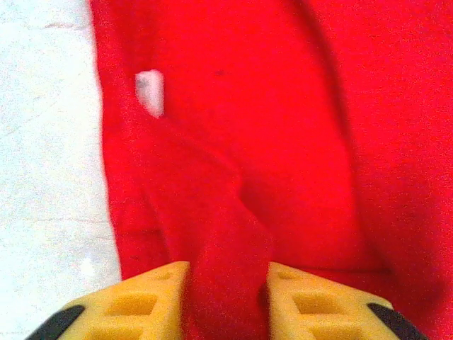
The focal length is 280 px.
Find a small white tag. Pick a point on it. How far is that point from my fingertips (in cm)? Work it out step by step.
Where the fingertips would meet: at (224, 276), depth ≈ 9.3 cm
Small white tag: at (151, 91), depth ≈ 11.5 cm
Forward = object depth − fingertip depth = 11.5 − 9.3 = 2.2 cm
Right of the fingertips ≈ -3.0 cm
Down from the fingertips ≈ -6.8 cm
Straight-line distance = √(forward² + right² + down²) = √(2.2² + (-3.0)² + (-6.8)²) = 7.8 cm
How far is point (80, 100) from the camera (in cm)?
11.6
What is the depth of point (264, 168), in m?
0.119
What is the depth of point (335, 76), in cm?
11.7
